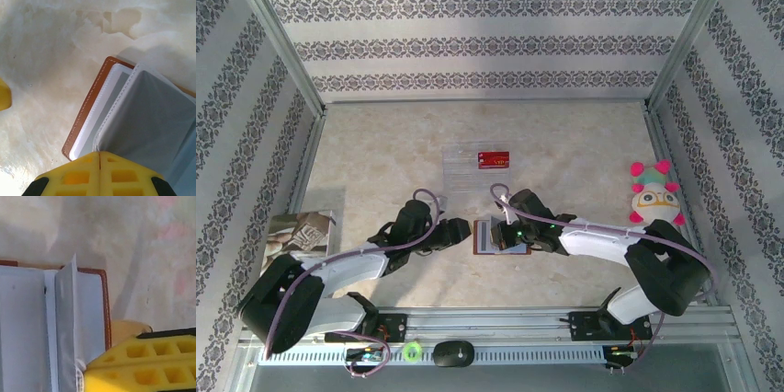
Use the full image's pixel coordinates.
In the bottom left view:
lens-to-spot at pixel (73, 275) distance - 6.4 inches
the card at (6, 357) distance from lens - 6.5 inches
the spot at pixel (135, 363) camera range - 6.2 inches
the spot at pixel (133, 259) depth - 13.2 inches
